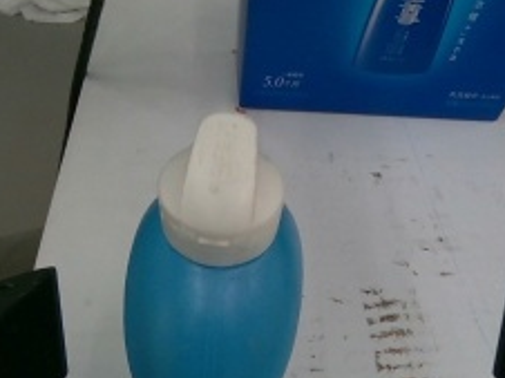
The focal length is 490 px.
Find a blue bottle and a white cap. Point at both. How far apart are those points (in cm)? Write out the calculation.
Blue bottle: at (215, 267), depth ≈ 12.6 cm
White cap: at (220, 182), depth ≈ 11.4 cm
Gap across the image ≈ 2.0 cm
Depth gap = 12.6 - 11.4 = 1.2 cm
Straight-line distance = sqrt(gap across the image^2 + depth gap^2) = sqrt(2.0^2 + 1.2^2) = 2.3 cm
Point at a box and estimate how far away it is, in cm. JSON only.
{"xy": [374, 54], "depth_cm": 39.8}
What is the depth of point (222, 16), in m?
0.537
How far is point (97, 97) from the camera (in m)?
0.441
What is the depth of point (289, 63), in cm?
40.3
